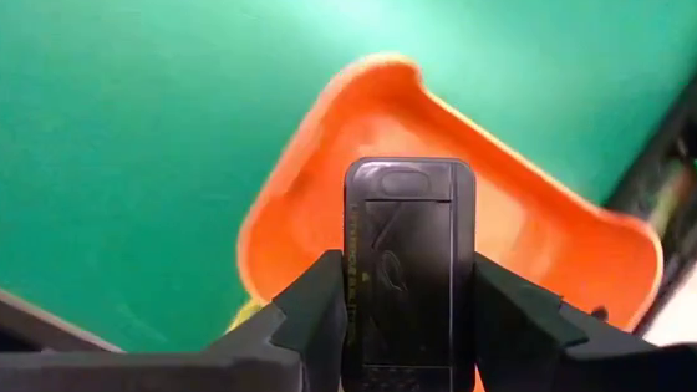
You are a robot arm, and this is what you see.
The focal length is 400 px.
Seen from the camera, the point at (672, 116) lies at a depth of 10.6 inches.
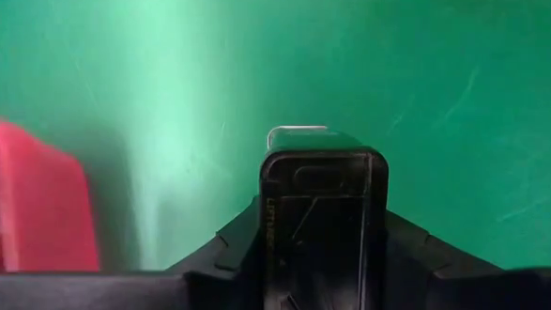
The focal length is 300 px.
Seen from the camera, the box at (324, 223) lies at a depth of 3.1 inches.
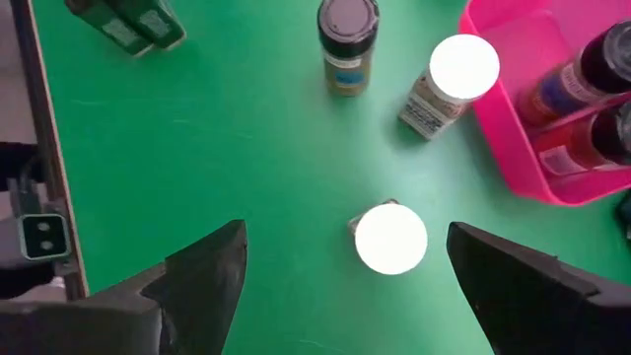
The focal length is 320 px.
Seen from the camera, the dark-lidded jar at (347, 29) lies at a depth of 8.8 inches.
